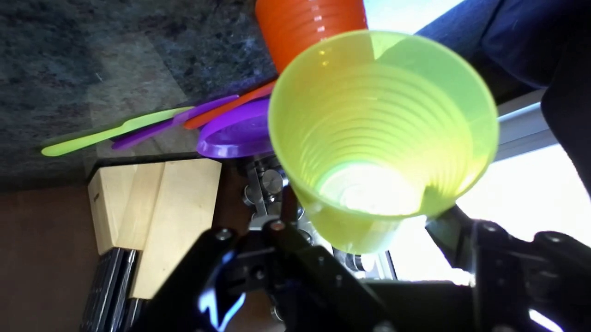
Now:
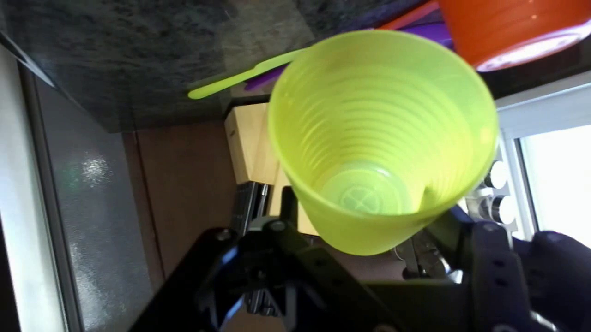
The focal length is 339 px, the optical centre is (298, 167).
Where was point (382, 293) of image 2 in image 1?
on the gripper
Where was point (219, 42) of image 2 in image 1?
[81, 95]
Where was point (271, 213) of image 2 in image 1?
[139, 281]
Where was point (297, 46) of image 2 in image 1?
[167, 106]
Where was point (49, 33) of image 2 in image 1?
out of view
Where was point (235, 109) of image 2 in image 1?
[101, 170]
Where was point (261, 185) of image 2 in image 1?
[127, 251]
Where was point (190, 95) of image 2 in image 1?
[44, 151]
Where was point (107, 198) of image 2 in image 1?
out of view
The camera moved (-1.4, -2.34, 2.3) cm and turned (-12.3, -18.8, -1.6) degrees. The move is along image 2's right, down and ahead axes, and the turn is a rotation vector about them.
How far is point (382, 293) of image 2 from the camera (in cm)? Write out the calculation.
In image 1: it moves with the camera, so can't triangulate
Estimated depth: about 9.1 cm
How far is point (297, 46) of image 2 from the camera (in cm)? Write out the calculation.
In image 1: (167, 106)
Lens distortion: small
Without the rotation = (167, 106) rotated by (12.3, 18.8, 1.6) degrees = (283, 31)
Parallax in y = 31 - 46 = -15 px
Pixels from centre = 31 - 167 = -136 px
Depth = (focal length * move down - pixels from centre * move ahead) / parallax = (339 * (-2.34) - (-136) * 2.3) / (-15) = (-793.26 - (-312.8)) / (-15) = -480.46 / (-15) = 32.0 cm
